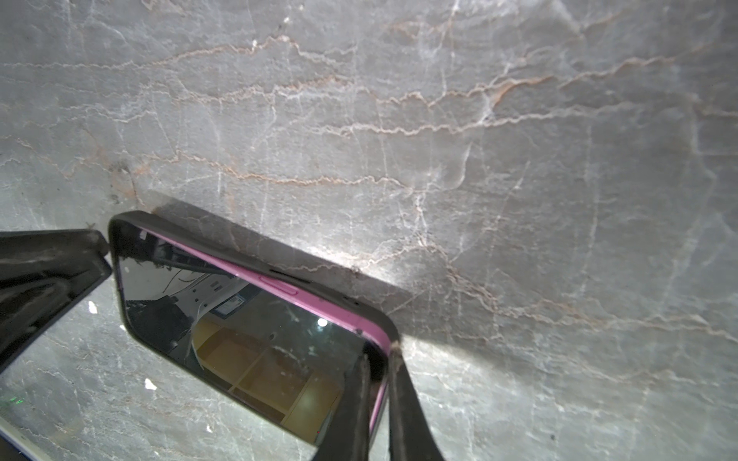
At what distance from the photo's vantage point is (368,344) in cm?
9.8

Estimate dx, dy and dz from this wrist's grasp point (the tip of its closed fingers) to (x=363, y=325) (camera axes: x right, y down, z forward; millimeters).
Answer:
(-4, -14, 3)

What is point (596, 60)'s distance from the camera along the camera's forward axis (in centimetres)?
7.2

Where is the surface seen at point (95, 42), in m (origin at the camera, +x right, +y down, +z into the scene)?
(-0.131, -0.077, 0.121)

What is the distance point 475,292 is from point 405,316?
0.096 ft

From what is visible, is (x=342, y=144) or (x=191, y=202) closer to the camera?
(x=342, y=144)

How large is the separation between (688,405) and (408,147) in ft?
0.398

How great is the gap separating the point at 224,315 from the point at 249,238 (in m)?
0.037

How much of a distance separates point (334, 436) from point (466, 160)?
8.1cm

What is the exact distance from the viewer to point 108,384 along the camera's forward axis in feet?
0.605

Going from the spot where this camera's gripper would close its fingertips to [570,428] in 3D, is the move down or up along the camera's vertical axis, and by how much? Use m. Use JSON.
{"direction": "down", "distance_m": 0.022}

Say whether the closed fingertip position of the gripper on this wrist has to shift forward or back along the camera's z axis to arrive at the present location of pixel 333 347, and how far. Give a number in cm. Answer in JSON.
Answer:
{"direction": "forward", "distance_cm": 1.7}

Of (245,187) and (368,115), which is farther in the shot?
(245,187)

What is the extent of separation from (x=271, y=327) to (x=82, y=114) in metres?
0.142

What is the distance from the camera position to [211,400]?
0.510 feet

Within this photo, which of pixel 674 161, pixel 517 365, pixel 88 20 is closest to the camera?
pixel 674 161

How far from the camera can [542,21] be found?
74 mm

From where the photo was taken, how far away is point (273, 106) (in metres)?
0.103

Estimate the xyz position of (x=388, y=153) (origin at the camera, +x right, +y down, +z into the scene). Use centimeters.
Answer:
(0.4, -2.3, 9.4)

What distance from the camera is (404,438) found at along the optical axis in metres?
0.060

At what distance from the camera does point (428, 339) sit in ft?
0.347

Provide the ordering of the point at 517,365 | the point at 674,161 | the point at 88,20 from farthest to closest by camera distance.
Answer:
1. the point at 88,20
2. the point at 517,365
3. the point at 674,161

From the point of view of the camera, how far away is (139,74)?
0.386 ft

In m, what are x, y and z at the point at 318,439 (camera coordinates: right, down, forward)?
(-0.029, 0.097, 0.124)

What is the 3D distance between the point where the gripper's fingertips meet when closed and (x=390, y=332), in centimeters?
1.4

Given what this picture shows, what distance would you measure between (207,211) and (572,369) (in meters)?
0.163
